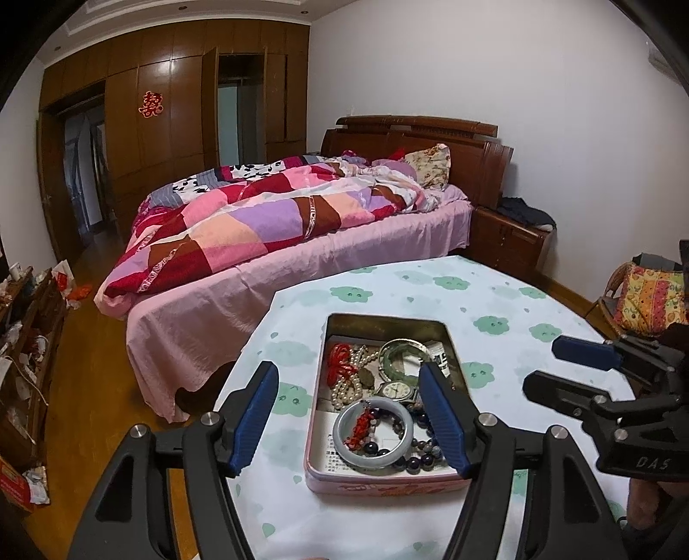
depth reading for the surface at [484, 402]	10 in
sensor-to-surface at [155, 212] distance	45 in
the surface at [202, 433]-to-surface at [293, 403] depth gap	7 in
the surface at [210, 162] vs the surface at [227, 458] nearer	The surface at [227, 458]
the surface at [254, 104] z distance from camera	102 in
the surface at [155, 212] → the surface at [293, 403] length	59 in
